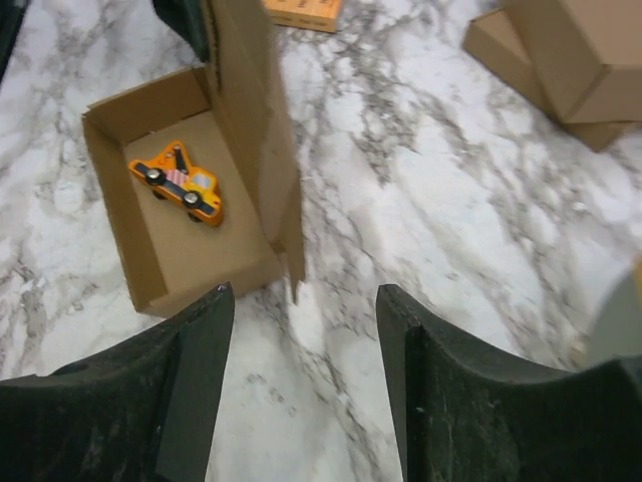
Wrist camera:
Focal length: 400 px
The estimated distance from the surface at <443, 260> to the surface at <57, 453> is 31 centimetres.
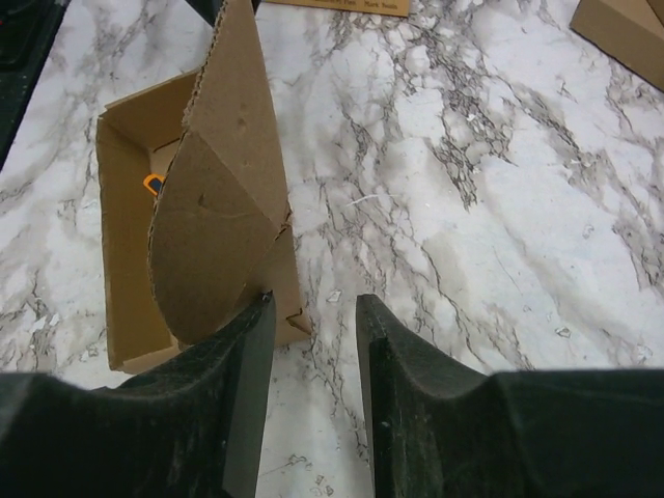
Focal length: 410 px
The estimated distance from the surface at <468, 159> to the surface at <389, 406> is 28 centimetres.
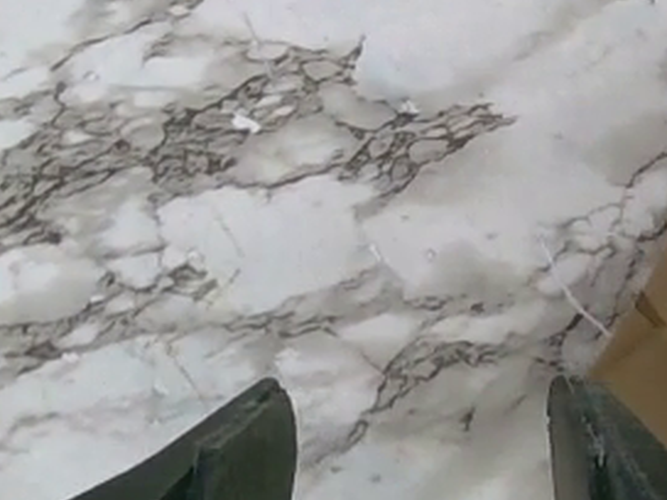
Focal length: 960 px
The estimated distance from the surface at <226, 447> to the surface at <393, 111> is 22 centimetres.
